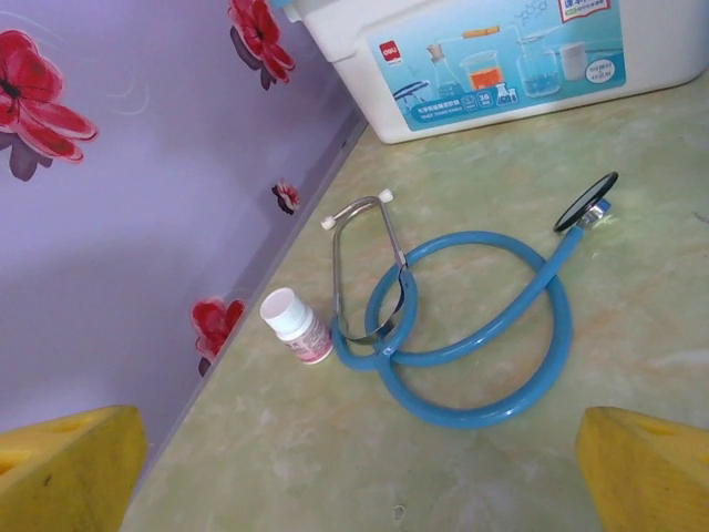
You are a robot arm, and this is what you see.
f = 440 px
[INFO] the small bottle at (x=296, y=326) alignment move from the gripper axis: 4 centimetres left and 9 centimetres down
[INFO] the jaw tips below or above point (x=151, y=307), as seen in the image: below
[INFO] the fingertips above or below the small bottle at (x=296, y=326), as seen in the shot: below
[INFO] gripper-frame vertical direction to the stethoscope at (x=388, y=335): down
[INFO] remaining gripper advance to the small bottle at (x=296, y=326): 15 centimetres
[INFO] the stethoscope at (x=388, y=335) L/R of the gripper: right
